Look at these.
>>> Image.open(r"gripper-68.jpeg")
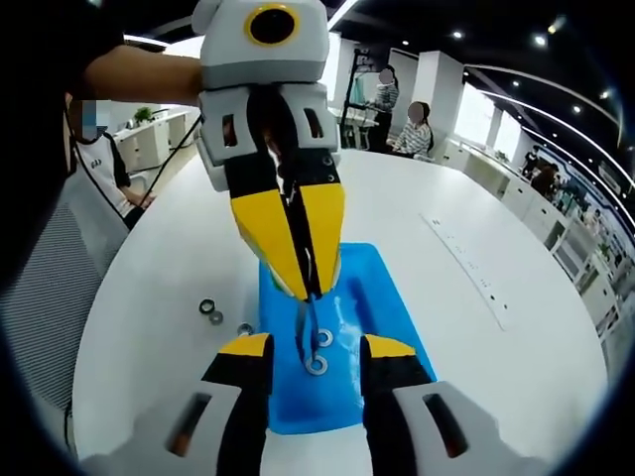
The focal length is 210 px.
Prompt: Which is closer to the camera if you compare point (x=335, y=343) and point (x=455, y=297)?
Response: Point (x=335, y=343) is nearer.

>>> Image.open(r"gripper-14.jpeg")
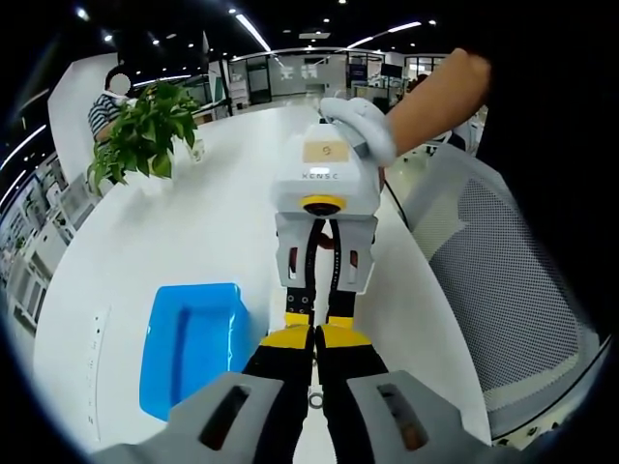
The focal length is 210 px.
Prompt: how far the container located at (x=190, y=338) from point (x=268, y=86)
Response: Best guess: 639.3 cm.

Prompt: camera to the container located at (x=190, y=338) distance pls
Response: The depth is 20.3 cm.

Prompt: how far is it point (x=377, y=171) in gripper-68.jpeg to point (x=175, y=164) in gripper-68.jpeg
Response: About 325.5 cm apart.

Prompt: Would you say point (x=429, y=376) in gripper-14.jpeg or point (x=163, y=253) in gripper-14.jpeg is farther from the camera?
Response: Point (x=163, y=253) in gripper-14.jpeg is farther.

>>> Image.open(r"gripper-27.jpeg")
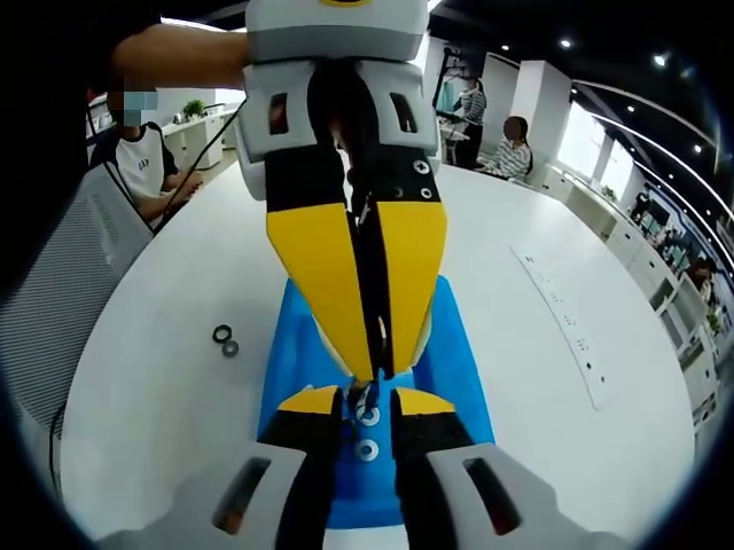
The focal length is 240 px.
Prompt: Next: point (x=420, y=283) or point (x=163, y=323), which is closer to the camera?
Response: I'd say point (x=420, y=283).

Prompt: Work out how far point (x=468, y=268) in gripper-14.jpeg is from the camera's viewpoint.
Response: It's about 23.7 cm away.

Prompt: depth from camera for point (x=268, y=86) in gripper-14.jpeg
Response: It's 471.3 cm away.

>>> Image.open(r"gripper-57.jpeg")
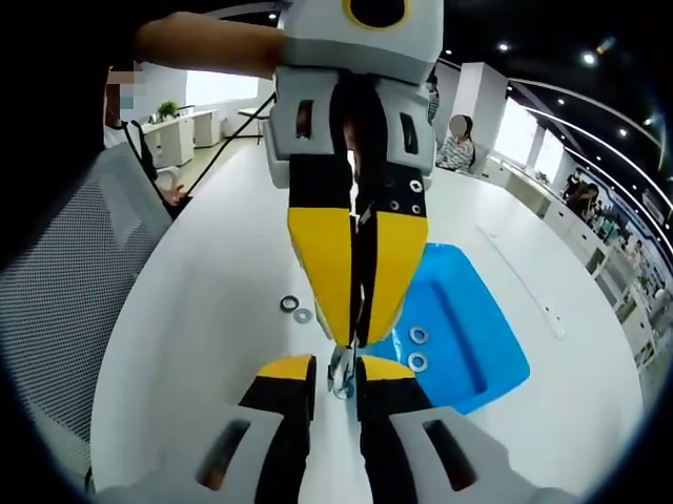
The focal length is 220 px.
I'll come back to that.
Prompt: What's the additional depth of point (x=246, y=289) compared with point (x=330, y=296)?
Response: That's about 14.1 cm.

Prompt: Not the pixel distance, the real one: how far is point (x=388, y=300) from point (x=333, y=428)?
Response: Roughly 12.1 cm.

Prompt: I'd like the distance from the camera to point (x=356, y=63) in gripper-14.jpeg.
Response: About 409.2 cm from the camera.

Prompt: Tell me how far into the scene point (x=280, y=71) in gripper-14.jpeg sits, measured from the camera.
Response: I'd estimate 440.6 cm.

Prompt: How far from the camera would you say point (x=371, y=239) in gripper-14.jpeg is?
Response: Close to 16.1 cm.

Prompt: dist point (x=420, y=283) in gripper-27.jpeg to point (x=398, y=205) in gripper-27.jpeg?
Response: My estimate is 2.2 cm.

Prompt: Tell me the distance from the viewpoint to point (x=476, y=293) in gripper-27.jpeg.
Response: Estimated at 26.0 cm.

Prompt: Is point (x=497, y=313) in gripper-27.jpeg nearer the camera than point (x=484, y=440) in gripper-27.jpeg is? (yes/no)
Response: no

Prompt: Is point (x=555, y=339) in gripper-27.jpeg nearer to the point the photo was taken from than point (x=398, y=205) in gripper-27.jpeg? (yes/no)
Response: no

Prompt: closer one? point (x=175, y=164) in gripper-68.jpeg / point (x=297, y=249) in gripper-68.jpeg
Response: I'd say point (x=297, y=249) in gripper-68.jpeg.

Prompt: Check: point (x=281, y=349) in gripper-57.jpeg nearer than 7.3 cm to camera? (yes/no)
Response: no

